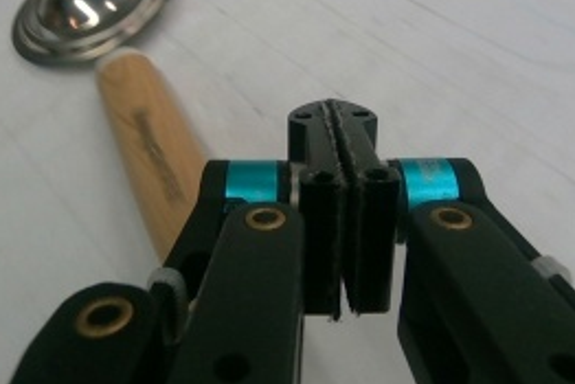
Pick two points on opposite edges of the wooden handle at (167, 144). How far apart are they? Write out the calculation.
Physical span ~ 2.4 cm
Edges: (124, 160), (192, 135)
Apparent span = sqrt((192 - 124)**2 + (160 - 135)**2) = 72 px
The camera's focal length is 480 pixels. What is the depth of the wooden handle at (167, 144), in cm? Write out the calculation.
Distance from the camera = focal length * physical span / apparent span = 480 * 2.4 / 72 = 16.0 cm
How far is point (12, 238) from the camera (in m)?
0.154
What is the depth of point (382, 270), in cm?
7.6
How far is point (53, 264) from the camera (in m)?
0.148
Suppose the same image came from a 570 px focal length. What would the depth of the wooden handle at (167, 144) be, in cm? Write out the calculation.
Distance from the camera = focal length * physical span / apparent span = 570 * 2.4 / 72 = 19.0 cm
